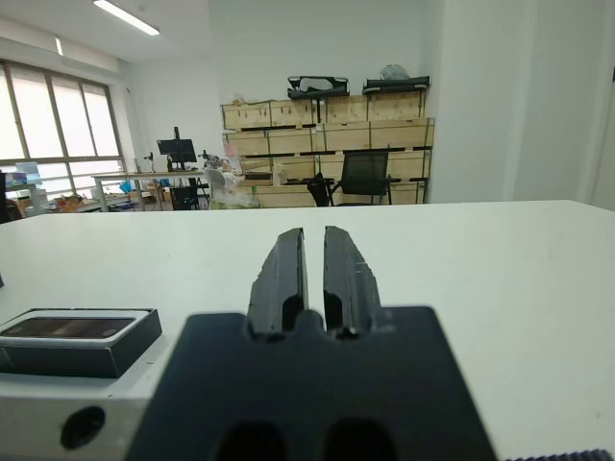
- How long would a straight line from the point at (556,132) to the point at (130,244) be?
A. 159.0 inches B. 112.5 inches C. 79.6 inches D. 56.3 inches
- B
- The point at (86,137) — depth?
A. 85.4 inches B. 43.2 inches C. 334.9 inches D. 169.2 inches
- D
- Estimate the camera's range to the point at (571,133).
A. 173.1 inches B. 40.6 inches C. 83.8 inches
- C
- How much greater is the camera distance to the point at (556,132) than to the point at (195,274)?
A. 40.8 inches B. 71.5 inches C. 23.3 inches
- B
- Next, the distance between the point at (377,223) and the point at (86,137).
A. 448.2 inches B. 932.6 inches C. 103.5 inches D. 215.4 inches
- D
- The point at (130,244) — depth?
A. 18.4 inches B. 8.5 inches C. 3.9 inches D. 1.8 inches
- A
